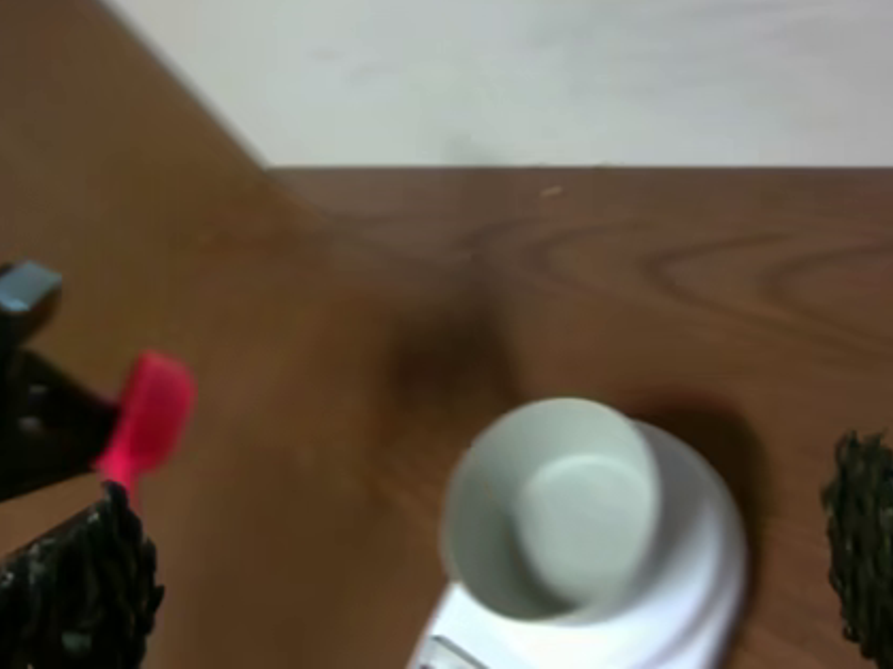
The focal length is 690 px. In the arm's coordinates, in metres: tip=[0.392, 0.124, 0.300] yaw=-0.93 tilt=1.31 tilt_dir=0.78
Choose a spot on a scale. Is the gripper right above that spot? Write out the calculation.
Scale: at (672, 629)
Spot straight below the gripper: below the image
Offset right in the image: about -0.034 m
Offset up in the image: about 0.089 m
Image right, in the arm's axes = (cos(yaw), sin(yaw)) = (cos(-0.93), sin(-0.93)) = (0.598, -0.802)
Image up, in the arm's axes = (-sin(yaw), cos(yaw)) = (0.802, 0.598)
Move = offset right * image right + offset up * image up = -0.034 * (0.598, -0.802) + 0.089 * (0.802, 0.598) = (0.051, 0.080) m
Goal = tip + move = (0.392, 0.124) + (0.051, 0.080) = (0.443, 0.204) m
Distance to move = sqrt(0.051^2 + 0.080^2) = 0.095 m
Lined up (within 0.02 m)? 0.095 >= 0.02, so no
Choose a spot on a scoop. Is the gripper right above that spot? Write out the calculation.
Scoop: at (156, 395)
Spot straight below the gripper: below the image
Offset right in the image: about -0.242 m
Offset up in the image: about 0.188 m
Image right, in the arm's axes = (cos(yaw), sin(yaw)) = (cos(-0.93), sin(-0.93)) = (0.598, -0.802)
Image up, in the arm's axes = (-sin(yaw), cos(yaw)) = (0.802, 0.598)
Move = offset right * image right + offset up * image up = -0.242 * (0.598, -0.802) + 0.188 * (0.802, 0.598) = (0.006, 0.307) m
Goal = tip + move = (0.392, 0.124) + (0.006, 0.307) = (0.398, 0.431) m
Distance to move = sqrt(0.006^2 + 0.307^2) = 0.307 m
Lined up (within 0.02 m)? 0.307 >= 0.02, so no
